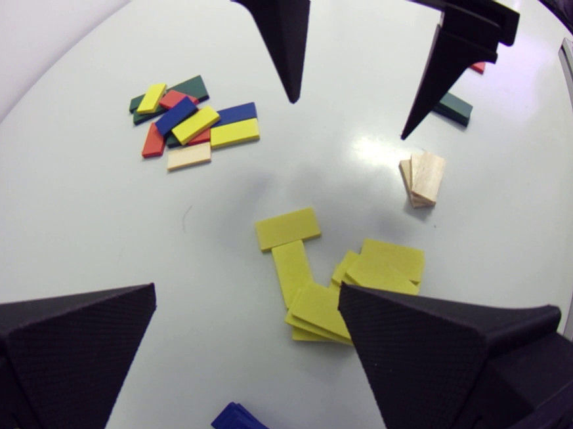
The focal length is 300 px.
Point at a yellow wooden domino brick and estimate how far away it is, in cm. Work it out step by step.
Pixel: (239, 132)
Edges: (211, 138), (258, 128)
Size in pixels = sqrt((258 - 211)^2 + (138 - 128)^2) = 48 px
Real size: about 4.2 cm
Depth = focal length * real size / size in pixels = 300 * 4.2 / 48 = 26.2 cm
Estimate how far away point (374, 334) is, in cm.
8.2
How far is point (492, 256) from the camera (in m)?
0.16
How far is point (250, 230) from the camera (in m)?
0.21
